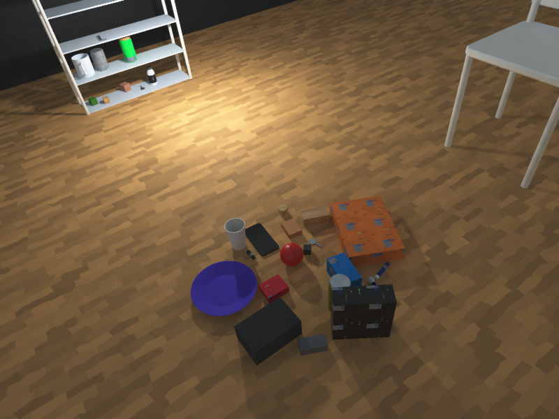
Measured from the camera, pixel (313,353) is 1.21 m away.
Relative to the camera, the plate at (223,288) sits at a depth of 1.40 m.
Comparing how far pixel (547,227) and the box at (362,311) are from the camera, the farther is pixel (547,227).
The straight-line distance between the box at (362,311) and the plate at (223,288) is 0.50 m.
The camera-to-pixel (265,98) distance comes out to 2.36 m.
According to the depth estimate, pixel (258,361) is 1.19 m from the camera.
